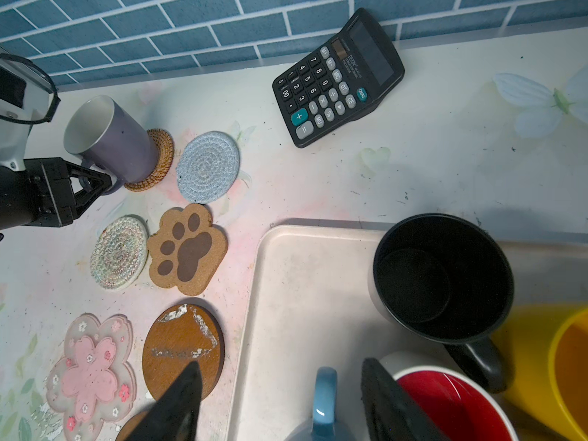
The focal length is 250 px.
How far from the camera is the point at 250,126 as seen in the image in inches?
14.81

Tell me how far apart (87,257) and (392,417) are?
479 mm

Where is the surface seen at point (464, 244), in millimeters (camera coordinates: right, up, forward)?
(129, -18, 197)

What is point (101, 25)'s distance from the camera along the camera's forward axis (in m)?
0.423

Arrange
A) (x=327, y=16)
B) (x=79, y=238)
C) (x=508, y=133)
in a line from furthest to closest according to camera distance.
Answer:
(x=79, y=238) → (x=327, y=16) → (x=508, y=133)

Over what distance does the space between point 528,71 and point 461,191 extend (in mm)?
155

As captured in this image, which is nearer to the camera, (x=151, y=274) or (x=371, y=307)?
(x=371, y=307)

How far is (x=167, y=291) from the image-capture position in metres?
0.328

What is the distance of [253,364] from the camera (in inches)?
10.69

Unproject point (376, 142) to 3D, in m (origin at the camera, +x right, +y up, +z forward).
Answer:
(0.101, 0.090, 0.319)

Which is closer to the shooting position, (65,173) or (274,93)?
(65,173)

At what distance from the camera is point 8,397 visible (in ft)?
1.110

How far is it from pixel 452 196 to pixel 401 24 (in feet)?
0.800

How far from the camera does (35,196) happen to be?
0.227 m

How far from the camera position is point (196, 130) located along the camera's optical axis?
1.319 feet

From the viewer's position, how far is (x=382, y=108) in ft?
1.088

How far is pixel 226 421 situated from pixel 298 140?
32.4 centimetres

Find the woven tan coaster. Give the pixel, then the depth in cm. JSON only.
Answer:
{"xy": [163, 161], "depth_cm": 39.5}

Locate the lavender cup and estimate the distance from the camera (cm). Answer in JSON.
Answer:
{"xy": [110, 142], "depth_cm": 30.6}
